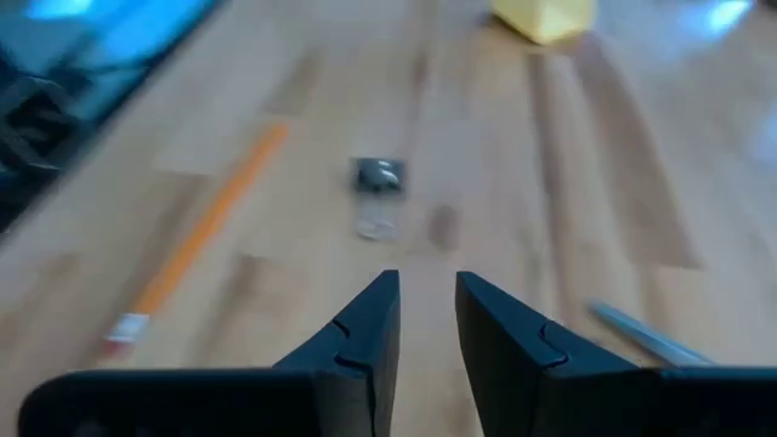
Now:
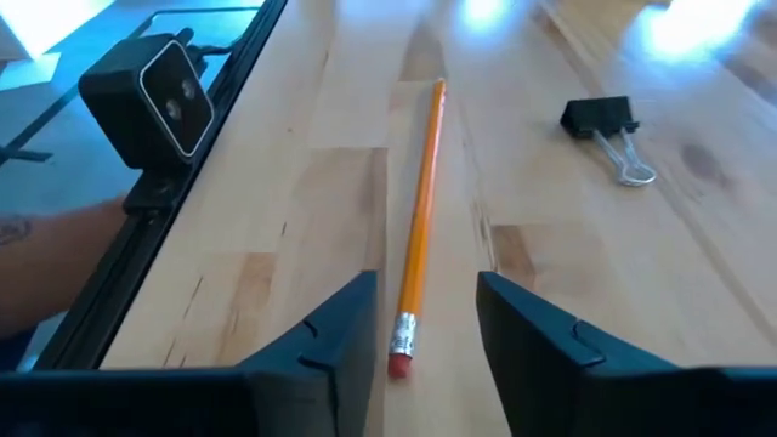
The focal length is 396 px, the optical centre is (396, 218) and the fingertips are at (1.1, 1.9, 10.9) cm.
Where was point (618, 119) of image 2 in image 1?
[391, 181]
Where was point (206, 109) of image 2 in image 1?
[76, 131]
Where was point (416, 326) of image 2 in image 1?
[145, 323]
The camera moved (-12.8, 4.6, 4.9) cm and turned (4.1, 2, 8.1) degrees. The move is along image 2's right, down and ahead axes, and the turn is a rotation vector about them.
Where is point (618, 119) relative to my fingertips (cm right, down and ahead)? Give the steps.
Same point in image 1: (391, 181)
Lens distortion: small
With the camera's turn undone = (391, 181) rotated by (-4.1, -2, -8.1) degrees = (374, 211)
Disparity in x = 374 - 618 = -244 px
Pixels from centre = 374 - 396 = -22 px
Depth = (focal length × move right - pixels from centre × move ahead) / disparity = (396 × (-12.8) - (-22) × 4.9) / (-244) = (-5068.8 - (-107.8)) / (-244) = -4961 / (-244) = 20.3 cm
Right of the camera = (x - centre x) × depth / focal length = (618 - 396) × 20.3 / 396 = 11.4 cm
Down from the camera = (y - centre y) × depth / focal length = (119 - 218) × 20.3 / 396 = -5.1 cm
Offset = (right, down, depth) - fingertips = (11.4, -5.1, 20.3) - (1.1, 1.9, 10.9) = (10.3, -7.0, 9.4) cm
Would the fingertips close on that exact spot? no
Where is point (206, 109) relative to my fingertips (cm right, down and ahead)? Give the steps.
Same point in image 1: (76, 131)
Lens distortion: small
With the camera's turn undone = (76, 131) rotated by (-4.1, -2, -8.1) degrees = (48, 206)
Disparity in x = 48 - 206 = -158 px
Pixels from centre = 48 - 396 = -348 px
Depth = (focal length × move right - pixels from centre × move ahead) / disparity = (396 × (-12.8) - (-348) × 4.9) / (-158) = (-5068.8 - (-1705.2)) / (-158) = -3363.6 / (-158) = 21.3 cm
Right of the camera = (x - centre x) × depth / focal length = (206 - 396) × 21.3 / 396 = -10.2 cm
Down from the camera = (y - centre y) × depth / focal length = (109 - 218) × 21.3 / 396 = -5.9 cm
Offset = (right, down, depth) - fingertips = (-10.2, -5.9, 21.3) - (1.1, 1.9, 10.9) = (-11.3, -7.8, 10.4) cm
Would the fingertips close on that exact spot? no
